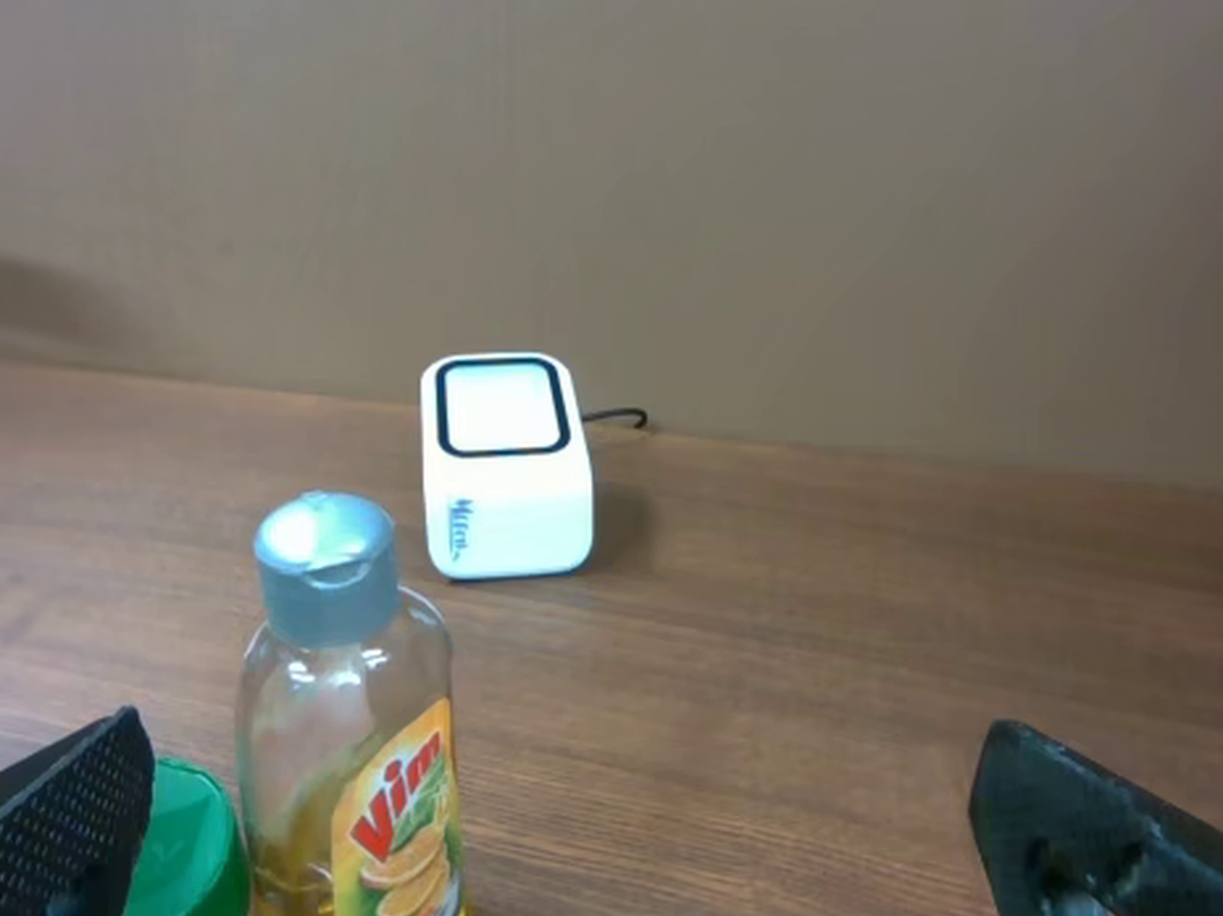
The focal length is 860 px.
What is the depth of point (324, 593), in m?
0.187
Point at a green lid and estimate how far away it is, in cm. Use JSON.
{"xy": [193, 869], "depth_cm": 20.4}
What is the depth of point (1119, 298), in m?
0.531
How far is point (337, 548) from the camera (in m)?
0.189
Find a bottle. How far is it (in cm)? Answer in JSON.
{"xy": [345, 701], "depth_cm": 19.9}
